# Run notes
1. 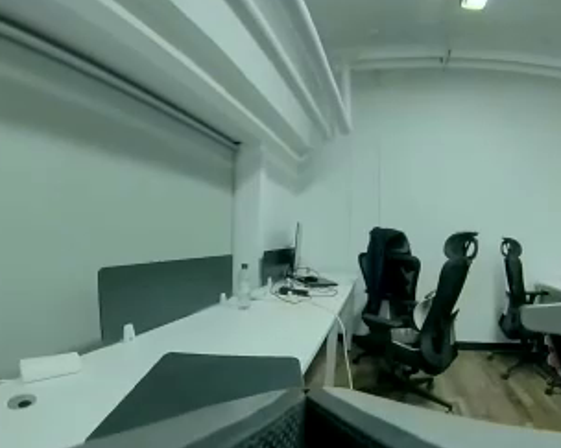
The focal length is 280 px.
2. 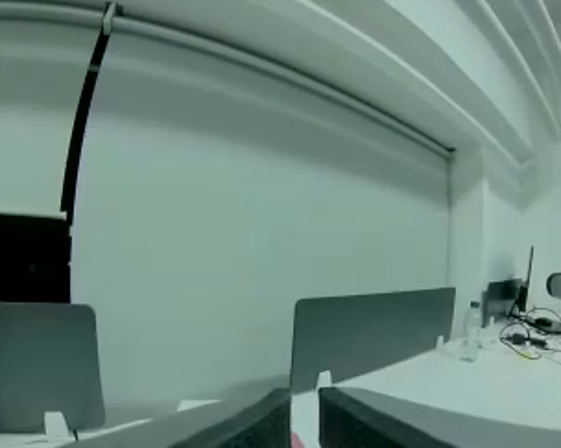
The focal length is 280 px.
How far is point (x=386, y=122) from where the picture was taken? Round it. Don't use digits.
One hundred twenty-four centimetres.
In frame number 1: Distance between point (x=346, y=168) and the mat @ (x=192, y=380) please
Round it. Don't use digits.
Two hundred fifty-eight centimetres.
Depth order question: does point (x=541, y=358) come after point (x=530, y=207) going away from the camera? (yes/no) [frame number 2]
No.
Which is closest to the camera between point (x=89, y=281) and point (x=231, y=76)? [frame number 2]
Point (x=89, y=281).
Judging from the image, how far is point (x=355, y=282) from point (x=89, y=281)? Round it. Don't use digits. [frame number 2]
Ninety-three centimetres.
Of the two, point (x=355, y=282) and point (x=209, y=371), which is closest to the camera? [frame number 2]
Point (x=209, y=371).
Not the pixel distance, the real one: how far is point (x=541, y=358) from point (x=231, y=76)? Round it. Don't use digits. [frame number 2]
One hundred fifty-four centimetres.
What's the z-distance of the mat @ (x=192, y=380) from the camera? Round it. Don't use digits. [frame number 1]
Sixty-one centimetres.
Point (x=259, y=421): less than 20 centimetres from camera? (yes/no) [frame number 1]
Yes.
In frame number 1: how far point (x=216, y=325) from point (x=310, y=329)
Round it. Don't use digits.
Thirty-seven centimetres.
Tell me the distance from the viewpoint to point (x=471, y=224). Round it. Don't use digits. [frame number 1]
Two hundred thirty-four centimetres.
